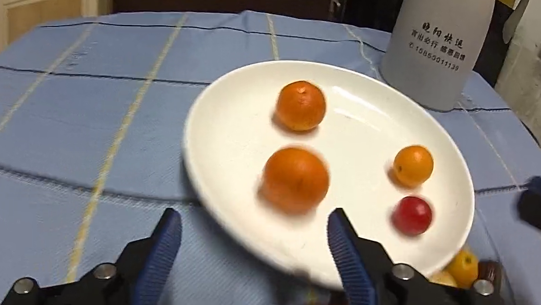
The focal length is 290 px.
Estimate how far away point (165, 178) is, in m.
0.22
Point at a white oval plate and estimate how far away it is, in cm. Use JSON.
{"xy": [232, 134], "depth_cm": 25.4}
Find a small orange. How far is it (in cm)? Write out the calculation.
Pixel: (301, 106)
Endpoints: (297, 131), (305, 81)
Size in pixels = √((305 - 297)² + (131 - 81)²) = 51 px
Real size ≈ 4.6 cm
Distance = focal length · real size / size in pixels = 290 · 4.6 / 51 = 26.2 cm
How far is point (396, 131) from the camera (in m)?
0.29
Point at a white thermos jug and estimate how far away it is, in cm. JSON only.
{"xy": [446, 11], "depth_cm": 28.5}
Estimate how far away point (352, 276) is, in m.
0.09
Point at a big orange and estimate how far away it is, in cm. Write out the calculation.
Pixel: (295, 179)
Endpoints: (265, 165), (325, 195)
Size in pixels = √((325 - 265)² + (195 - 165)²) = 67 px
Real size ≈ 4.4 cm
Distance = focal length · real size / size in pixels = 290 · 4.4 / 67 = 19.0 cm
